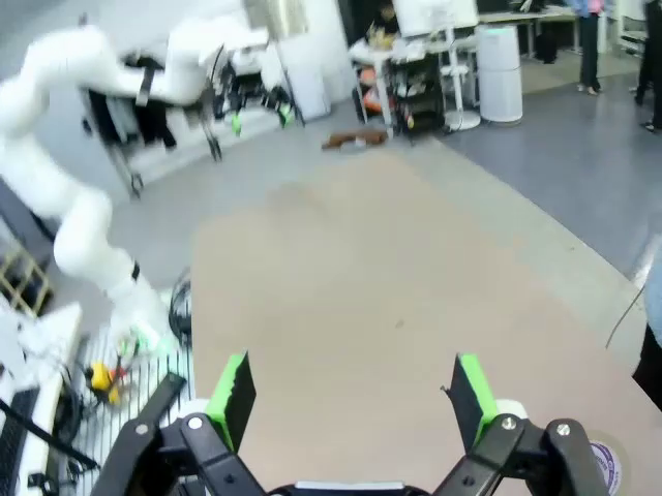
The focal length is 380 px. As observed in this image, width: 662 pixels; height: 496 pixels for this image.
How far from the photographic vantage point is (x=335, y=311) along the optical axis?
64.4cm

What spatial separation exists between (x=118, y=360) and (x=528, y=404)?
0.920m

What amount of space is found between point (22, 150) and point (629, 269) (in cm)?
213.8

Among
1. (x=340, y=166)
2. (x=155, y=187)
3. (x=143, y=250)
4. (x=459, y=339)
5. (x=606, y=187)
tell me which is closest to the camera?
(x=459, y=339)

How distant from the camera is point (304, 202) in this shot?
38.42 inches

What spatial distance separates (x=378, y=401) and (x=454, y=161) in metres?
2.243

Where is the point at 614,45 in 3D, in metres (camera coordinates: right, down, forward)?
(3.696, -2.690, 3.104)

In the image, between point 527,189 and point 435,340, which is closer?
point 435,340

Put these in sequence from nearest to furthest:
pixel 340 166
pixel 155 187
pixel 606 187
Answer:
pixel 340 166, pixel 606 187, pixel 155 187

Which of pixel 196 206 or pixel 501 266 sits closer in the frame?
pixel 501 266

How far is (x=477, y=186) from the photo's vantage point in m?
2.104

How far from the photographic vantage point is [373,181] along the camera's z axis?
0.930 metres

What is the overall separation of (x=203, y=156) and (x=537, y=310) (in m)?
3.789

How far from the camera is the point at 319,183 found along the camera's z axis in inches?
40.26

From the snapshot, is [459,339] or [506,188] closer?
[459,339]

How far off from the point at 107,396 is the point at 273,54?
3.533 metres

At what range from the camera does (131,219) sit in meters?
3.439

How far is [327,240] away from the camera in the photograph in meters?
0.811

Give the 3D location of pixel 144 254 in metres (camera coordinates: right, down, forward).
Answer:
(-1.392, -0.032, 2.735)

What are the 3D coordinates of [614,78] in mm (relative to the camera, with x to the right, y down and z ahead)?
(3108, -1921, 2769)

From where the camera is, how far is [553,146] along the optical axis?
2.160 metres

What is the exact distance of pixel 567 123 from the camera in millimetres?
2323

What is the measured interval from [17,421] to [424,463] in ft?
2.262
